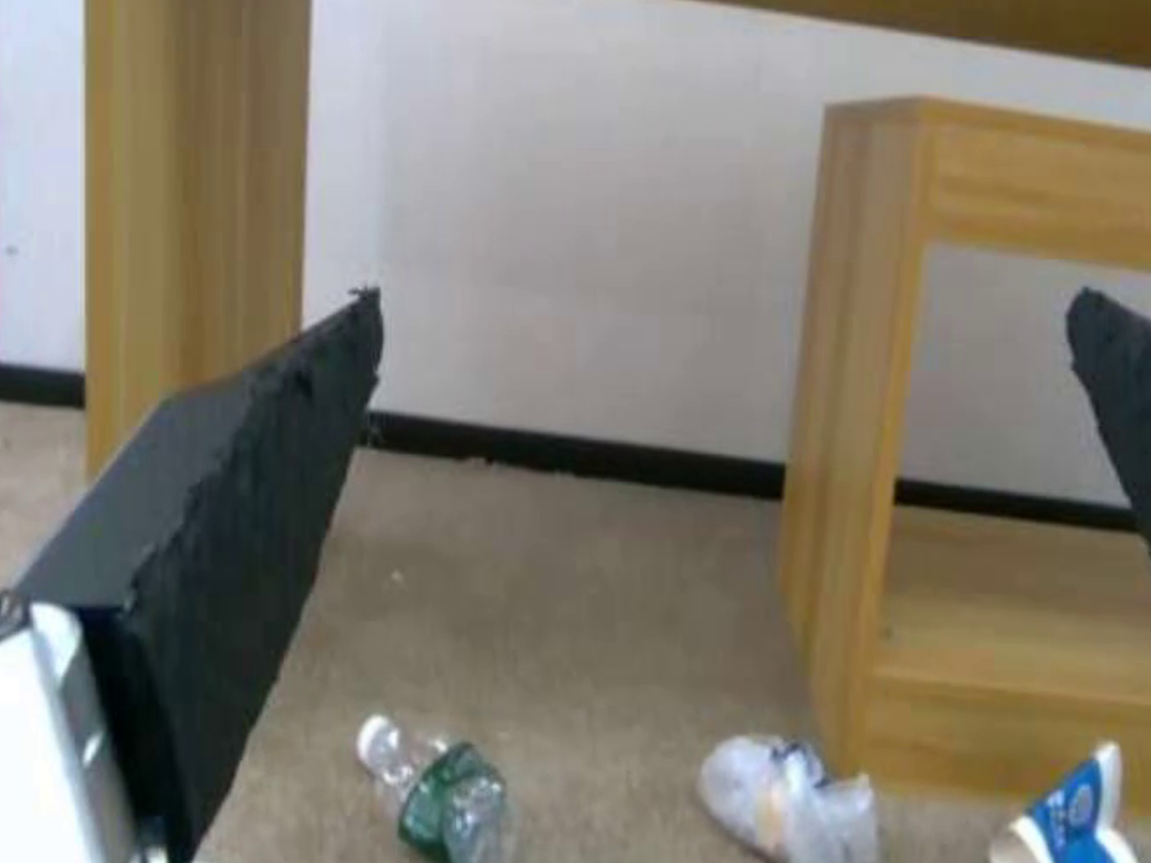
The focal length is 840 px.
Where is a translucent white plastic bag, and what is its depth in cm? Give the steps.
Location: (767, 787)
Edge pixels: (707, 757), (876, 850)
Apparent size = √((876 - 707)² + (850 - 757)²) = 193 px
Physical size ≈ 14.7 cm
Depth = focal length × physical size / apparent size = 840 × 14.7 / 193 = 64.0 cm
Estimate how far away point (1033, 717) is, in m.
0.76
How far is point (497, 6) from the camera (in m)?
1.28
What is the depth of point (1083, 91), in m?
1.31
